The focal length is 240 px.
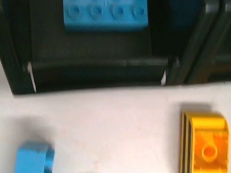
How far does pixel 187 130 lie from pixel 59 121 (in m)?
0.10

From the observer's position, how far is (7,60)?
0.13 m

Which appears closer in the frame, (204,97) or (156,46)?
(156,46)

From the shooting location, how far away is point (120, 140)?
19.6 cm

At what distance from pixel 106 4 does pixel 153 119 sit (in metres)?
0.10

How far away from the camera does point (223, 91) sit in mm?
219

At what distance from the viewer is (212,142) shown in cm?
19.0

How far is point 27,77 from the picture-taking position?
145mm

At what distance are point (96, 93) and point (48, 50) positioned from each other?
2.03 inches

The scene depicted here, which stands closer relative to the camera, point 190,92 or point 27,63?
point 27,63

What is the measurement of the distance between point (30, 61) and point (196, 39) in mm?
102

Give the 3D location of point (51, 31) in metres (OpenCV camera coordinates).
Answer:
(-0.051, -0.044, 0.188)

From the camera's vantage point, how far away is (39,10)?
0.19 meters

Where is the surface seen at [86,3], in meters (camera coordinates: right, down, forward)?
(-0.022, -0.060, 0.175)

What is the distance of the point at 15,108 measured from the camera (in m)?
0.18

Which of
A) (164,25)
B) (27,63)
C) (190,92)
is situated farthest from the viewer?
(190,92)

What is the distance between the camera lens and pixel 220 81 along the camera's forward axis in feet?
0.60
